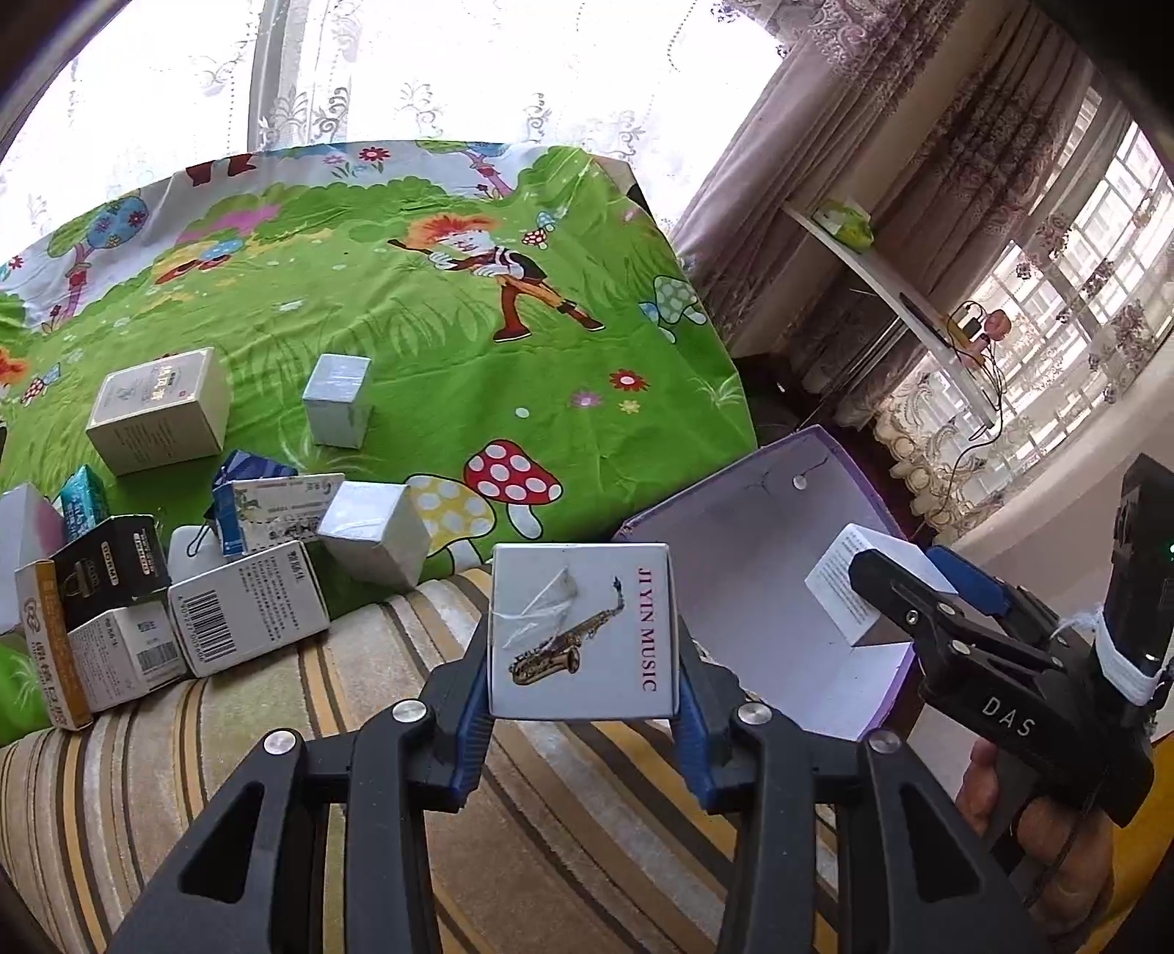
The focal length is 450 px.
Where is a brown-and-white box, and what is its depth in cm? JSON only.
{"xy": [580, 617], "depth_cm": 9.5}
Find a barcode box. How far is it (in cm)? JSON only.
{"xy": [258, 604], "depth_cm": 15.0}
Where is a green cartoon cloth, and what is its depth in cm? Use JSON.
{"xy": [548, 395], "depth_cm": 33.6}
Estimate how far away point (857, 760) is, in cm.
6.3
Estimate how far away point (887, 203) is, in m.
0.97
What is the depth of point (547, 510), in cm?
28.4
